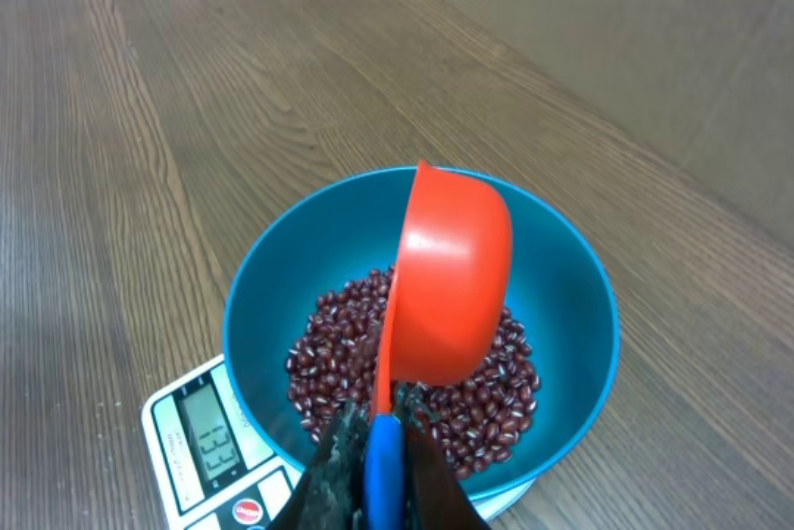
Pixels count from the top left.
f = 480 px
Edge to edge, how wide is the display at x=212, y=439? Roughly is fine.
Looks like 2 cm.
